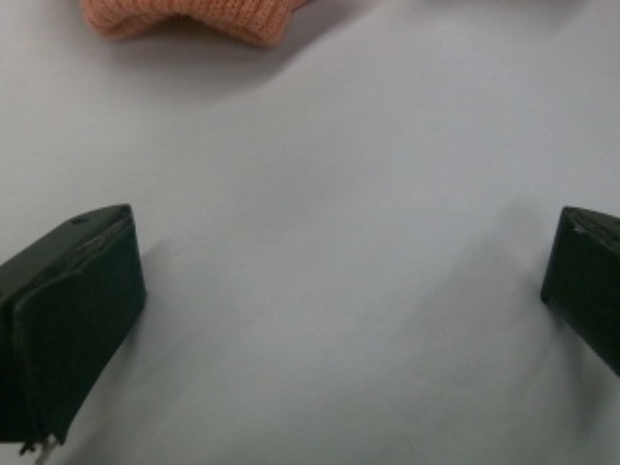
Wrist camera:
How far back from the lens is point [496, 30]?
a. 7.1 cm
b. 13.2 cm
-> b. 13.2 cm
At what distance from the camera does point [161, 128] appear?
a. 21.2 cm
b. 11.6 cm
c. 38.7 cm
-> b. 11.6 cm
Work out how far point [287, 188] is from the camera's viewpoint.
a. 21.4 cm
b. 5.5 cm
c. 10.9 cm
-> c. 10.9 cm
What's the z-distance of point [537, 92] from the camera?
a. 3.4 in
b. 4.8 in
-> b. 4.8 in
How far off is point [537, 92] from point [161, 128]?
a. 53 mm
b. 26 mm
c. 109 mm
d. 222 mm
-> c. 109 mm
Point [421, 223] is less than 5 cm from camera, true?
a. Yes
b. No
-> b. No
